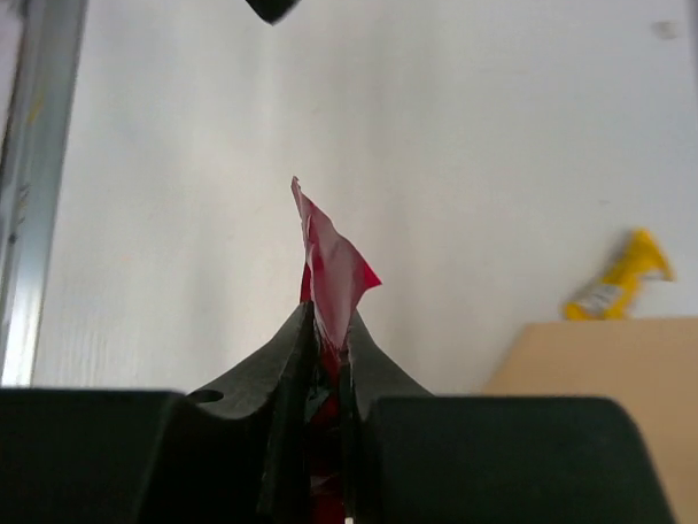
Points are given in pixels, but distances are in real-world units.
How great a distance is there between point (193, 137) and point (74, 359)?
0.208m

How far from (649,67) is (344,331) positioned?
662mm

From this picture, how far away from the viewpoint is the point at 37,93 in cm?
37.3

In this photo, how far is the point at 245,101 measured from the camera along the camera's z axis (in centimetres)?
42.0

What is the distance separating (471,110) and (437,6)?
129mm

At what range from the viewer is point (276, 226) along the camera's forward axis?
0.405m

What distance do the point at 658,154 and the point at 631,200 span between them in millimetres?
83

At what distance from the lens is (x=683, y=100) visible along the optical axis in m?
0.584

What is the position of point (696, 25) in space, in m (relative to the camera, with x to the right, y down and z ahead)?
(0.451, -0.306, 0.583)

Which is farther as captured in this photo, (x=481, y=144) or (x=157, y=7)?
(x=481, y=144)

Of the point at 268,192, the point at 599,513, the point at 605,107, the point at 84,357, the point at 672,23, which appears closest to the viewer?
the point at 599,513

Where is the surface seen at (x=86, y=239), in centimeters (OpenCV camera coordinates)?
(-21.2, -1.8, 36.0)

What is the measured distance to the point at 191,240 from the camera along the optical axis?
1.255 feet

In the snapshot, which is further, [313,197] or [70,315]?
[313,197]

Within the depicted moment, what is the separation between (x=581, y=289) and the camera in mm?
482

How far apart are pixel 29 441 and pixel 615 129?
64.0 cm

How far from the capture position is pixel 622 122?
0.547 meters

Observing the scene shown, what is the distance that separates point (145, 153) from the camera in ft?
1.266

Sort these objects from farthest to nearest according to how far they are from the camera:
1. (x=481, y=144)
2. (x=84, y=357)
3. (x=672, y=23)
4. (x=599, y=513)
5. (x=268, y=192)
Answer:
(x=672, y=23) → (x=481, y=144) → (x=268, y=192) → (x=84, y=357) → (x=599, y=513)

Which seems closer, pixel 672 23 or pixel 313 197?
pixel 313 197

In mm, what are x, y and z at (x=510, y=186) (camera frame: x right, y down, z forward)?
(173, -81, 483)

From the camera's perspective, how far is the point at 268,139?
1.375ft
